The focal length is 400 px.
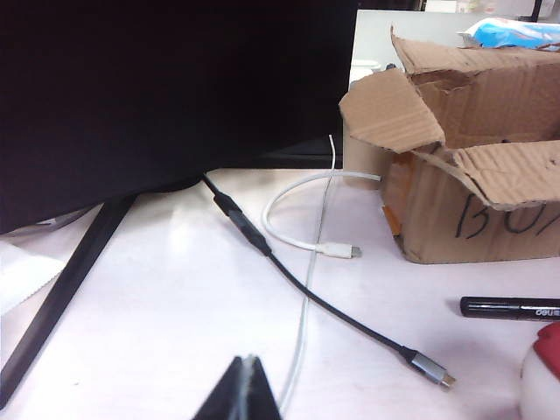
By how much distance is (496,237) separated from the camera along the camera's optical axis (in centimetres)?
34.1

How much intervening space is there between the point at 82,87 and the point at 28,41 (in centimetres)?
4.2

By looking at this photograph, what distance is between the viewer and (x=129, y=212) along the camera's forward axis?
0.408 m

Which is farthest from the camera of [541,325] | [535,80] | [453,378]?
[535,80]

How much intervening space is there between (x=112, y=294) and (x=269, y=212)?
0.168m

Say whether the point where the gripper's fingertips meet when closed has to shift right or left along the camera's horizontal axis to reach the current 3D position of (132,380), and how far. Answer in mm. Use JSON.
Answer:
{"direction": "left", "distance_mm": 88}

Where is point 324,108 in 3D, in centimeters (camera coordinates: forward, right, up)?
(41.4, 3.8, 10.7)

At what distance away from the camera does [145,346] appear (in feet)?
0.895

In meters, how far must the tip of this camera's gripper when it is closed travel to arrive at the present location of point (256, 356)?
0.182

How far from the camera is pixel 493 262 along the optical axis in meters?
0.357

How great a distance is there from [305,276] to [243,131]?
0.148 metres

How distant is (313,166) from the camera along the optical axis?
0.492 meters

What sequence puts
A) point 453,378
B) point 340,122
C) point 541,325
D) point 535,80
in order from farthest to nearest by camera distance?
1. point 340,122
2. point 535,80
3. point 541,325
4. point 453,378

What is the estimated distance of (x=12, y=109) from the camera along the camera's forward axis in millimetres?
262

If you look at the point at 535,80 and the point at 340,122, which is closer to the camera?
the point at 535,80

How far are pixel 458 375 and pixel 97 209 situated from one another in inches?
14.16

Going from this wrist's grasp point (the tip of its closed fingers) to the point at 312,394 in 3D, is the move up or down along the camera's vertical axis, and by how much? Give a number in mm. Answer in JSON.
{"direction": "down", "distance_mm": 75}

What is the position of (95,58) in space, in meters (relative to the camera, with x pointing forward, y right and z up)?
(0.274, -0.132, 0.105)

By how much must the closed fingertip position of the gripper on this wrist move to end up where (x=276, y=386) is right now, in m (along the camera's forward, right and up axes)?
(0.155, 0.003, -0.072)

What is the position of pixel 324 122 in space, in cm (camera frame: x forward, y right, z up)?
(42.4, 3.9, 9.5)

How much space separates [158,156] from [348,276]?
0.191 m

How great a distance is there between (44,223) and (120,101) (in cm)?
16.2

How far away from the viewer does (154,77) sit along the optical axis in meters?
0.303

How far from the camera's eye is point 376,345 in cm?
27.7

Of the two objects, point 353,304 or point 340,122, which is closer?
point 353,304

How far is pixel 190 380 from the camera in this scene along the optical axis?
0.252 m

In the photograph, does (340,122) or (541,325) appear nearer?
(541,325)
